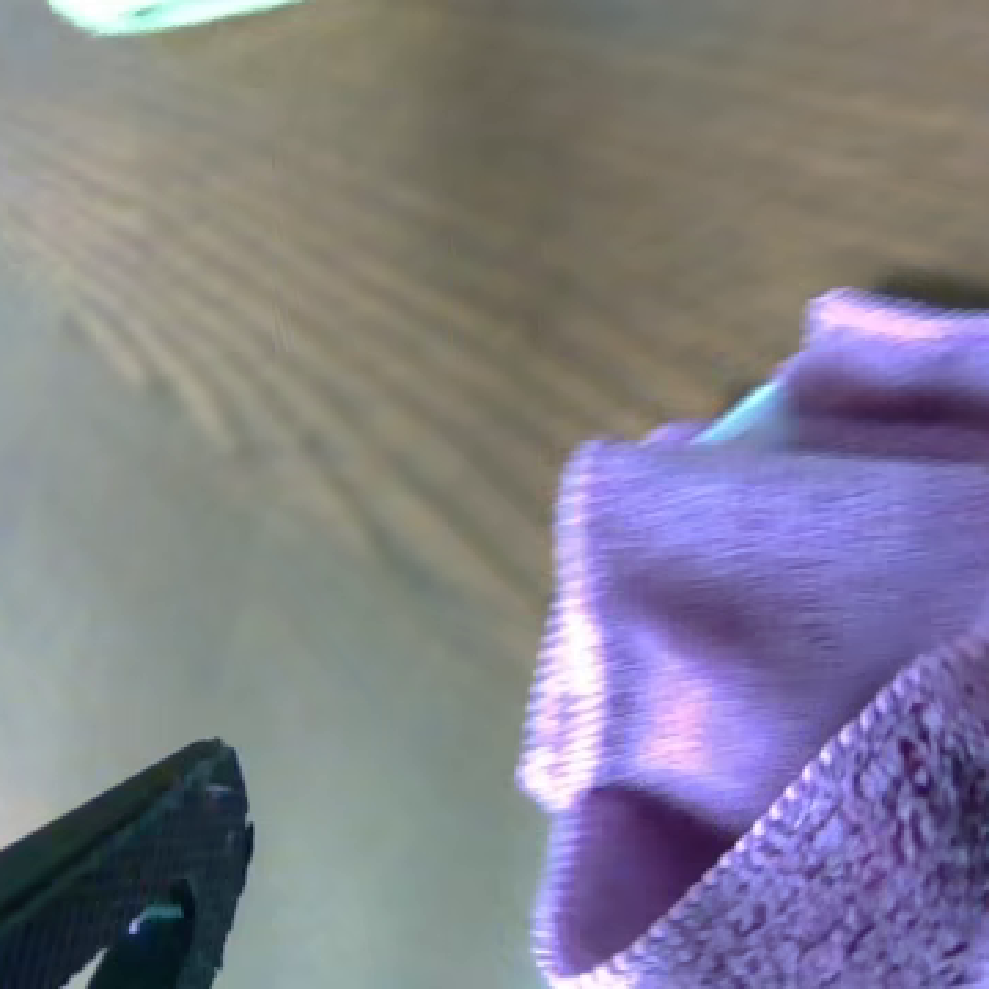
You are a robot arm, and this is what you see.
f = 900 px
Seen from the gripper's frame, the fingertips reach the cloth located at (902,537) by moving 2 in to the right, 0 in up and 2 in forward.
